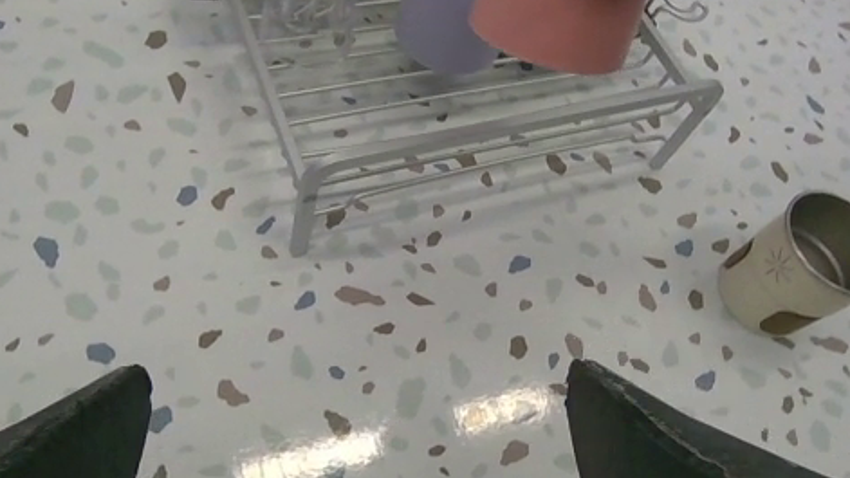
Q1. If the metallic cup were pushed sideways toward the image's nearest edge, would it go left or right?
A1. right

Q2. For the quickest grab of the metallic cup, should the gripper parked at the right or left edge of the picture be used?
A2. right

